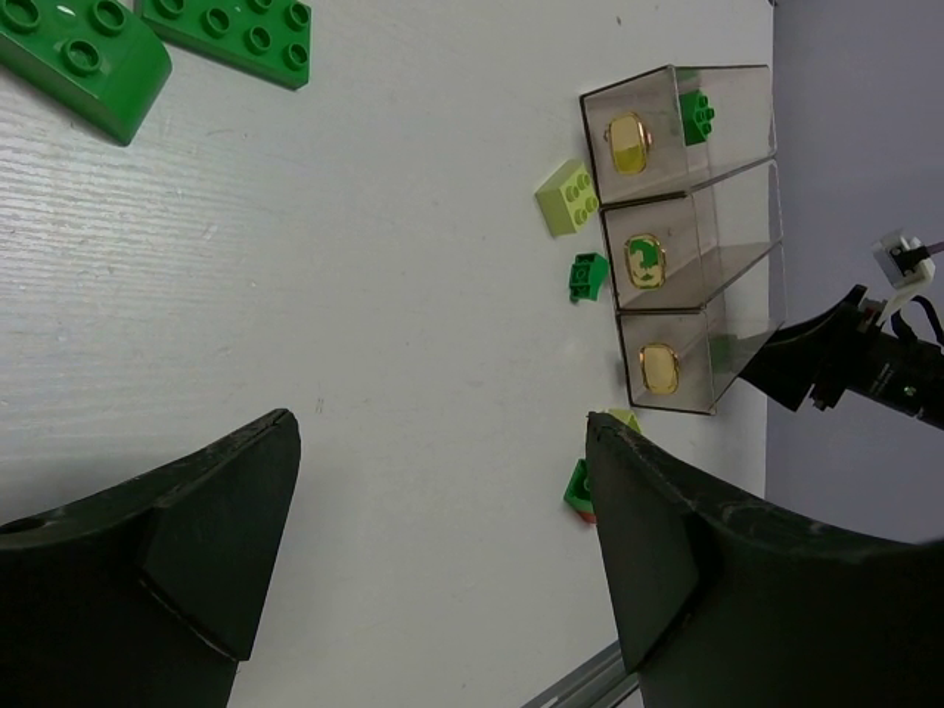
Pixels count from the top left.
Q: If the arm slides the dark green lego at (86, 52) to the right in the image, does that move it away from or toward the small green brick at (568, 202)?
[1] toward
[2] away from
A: [1] toward
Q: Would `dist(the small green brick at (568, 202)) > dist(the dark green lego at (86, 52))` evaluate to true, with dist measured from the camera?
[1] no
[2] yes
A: [2] yes
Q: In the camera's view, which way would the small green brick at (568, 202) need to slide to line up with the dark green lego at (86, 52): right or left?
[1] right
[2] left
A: [2] left
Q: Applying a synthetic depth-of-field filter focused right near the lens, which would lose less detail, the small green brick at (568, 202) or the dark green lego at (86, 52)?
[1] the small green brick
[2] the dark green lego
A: [2] the dark green lego
